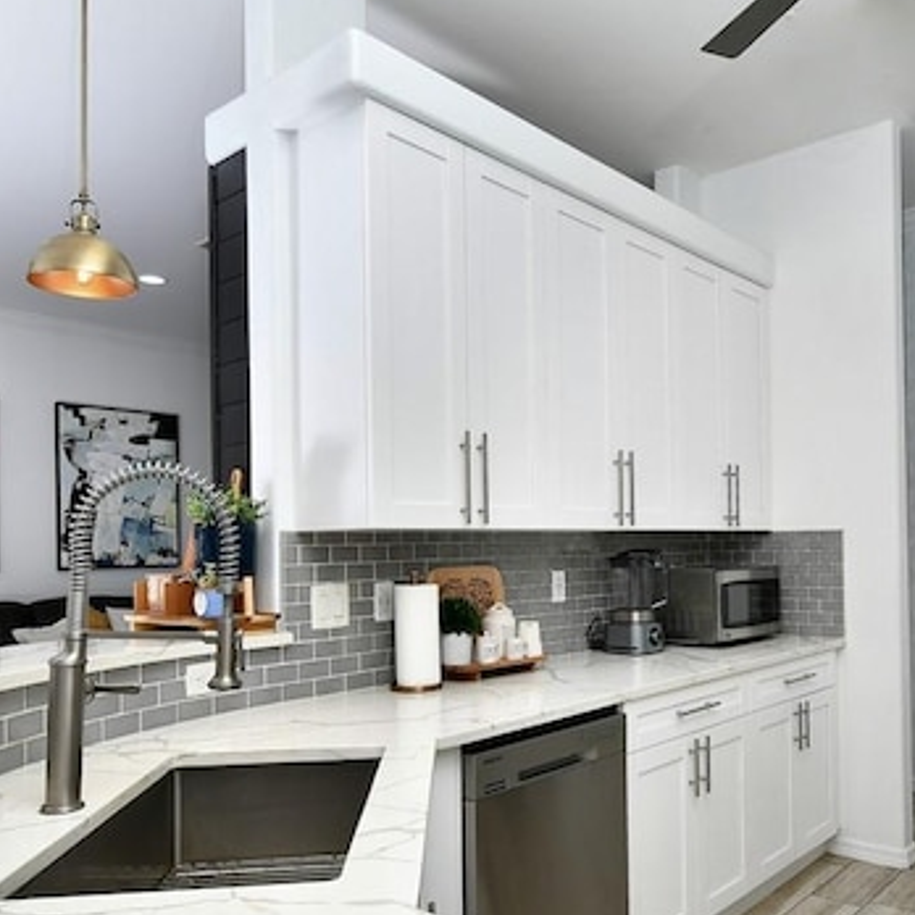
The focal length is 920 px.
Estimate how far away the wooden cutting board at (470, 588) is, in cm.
291.5
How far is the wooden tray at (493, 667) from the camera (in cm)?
271.3
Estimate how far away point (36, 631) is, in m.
5.346
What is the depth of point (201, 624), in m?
2.186
